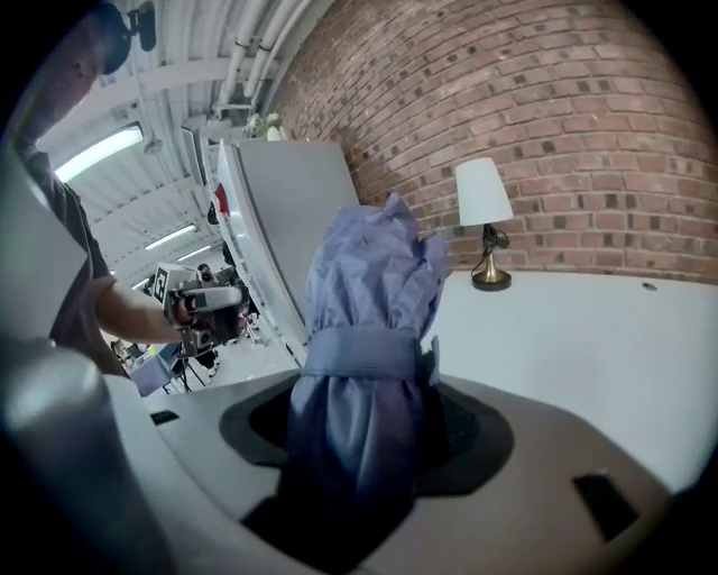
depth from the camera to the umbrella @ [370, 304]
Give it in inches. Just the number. 4
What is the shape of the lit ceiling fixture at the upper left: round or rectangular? Rectangular
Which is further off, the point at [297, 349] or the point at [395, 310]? point at [297, 349]
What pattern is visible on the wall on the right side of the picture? Rows of reddish bricks
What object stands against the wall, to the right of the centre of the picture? A table lamp
